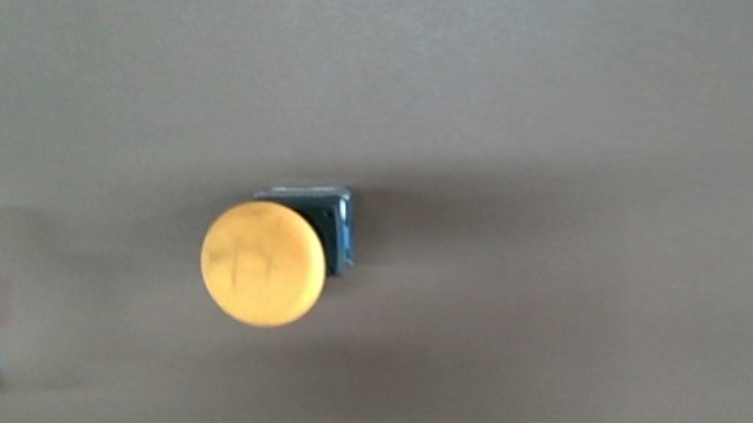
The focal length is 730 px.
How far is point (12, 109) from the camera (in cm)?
29.2
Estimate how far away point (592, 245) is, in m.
0.301
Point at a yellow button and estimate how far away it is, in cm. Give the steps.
Location: (261, 252)
Endpoints: (262, 202), (262, 326)
Apparent size = 326 - 202 = 124 px
True size ≈ 3.8 cm
Depth = focal length * true size / apparent size = 730 * 3.8 / 124 = 22.4 cm
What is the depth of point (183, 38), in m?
0.287
